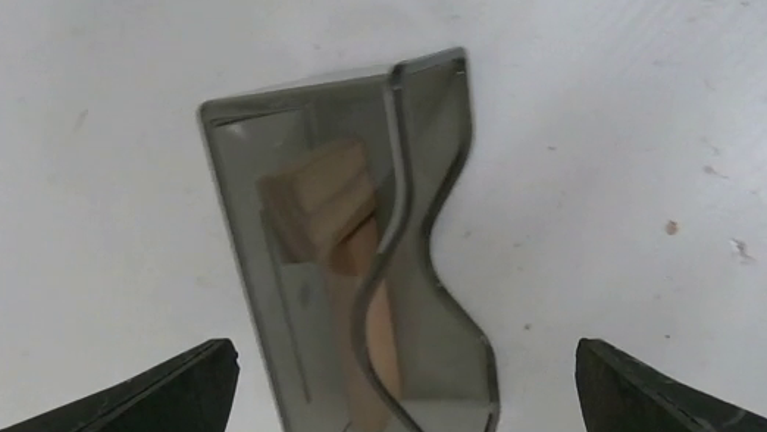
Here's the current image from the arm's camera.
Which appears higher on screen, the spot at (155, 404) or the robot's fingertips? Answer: the robot's fingertips
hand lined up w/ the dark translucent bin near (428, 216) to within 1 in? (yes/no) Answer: no
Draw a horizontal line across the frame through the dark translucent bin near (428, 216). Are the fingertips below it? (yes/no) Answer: yes
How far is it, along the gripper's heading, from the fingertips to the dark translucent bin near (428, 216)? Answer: 3.5 in
